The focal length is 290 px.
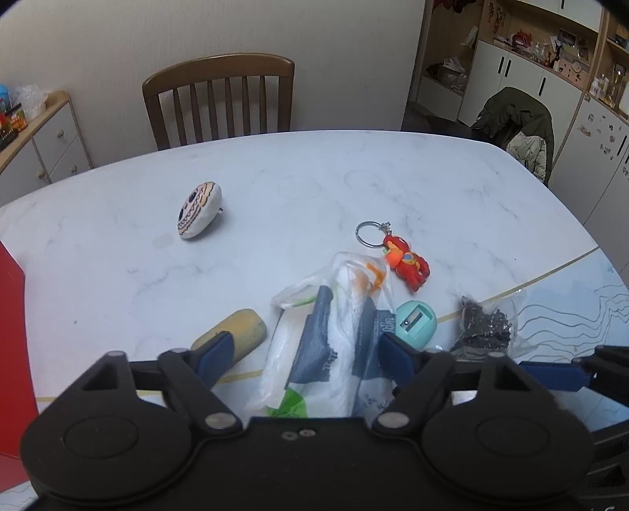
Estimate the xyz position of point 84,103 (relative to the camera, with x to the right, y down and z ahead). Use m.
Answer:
(-0.762, -0.562, 0.653)

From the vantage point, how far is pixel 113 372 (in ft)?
0.249

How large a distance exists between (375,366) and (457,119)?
2.749 metres

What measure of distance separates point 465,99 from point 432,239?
2.504 m

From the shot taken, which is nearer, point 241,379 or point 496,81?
point 241,379

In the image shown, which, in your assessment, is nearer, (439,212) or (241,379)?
(241,379)

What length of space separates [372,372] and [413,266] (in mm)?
113

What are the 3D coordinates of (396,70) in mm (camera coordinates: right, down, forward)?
(351, -796, 943)

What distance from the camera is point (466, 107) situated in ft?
6.376

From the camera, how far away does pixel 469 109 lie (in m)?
1.924

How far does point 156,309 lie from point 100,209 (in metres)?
0.170

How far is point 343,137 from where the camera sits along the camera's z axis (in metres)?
0.376

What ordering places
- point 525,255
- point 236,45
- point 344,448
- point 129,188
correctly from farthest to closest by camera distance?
point 236,45, point 129,188, point 525,255, point 344,448

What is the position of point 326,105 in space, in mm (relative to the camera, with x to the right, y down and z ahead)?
(67, -630, 1004)

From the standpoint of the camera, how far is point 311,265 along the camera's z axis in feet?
0.756

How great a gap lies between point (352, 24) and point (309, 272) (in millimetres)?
1029

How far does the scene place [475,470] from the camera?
0.125ft

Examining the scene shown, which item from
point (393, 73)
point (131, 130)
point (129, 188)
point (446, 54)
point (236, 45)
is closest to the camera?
point (129, 188)

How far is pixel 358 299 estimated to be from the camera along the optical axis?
142 mm

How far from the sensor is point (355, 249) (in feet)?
0.799

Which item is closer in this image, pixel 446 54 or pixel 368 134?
pixel 368 134

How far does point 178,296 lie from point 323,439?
0.594 feet

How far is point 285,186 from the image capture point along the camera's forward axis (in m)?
0.294
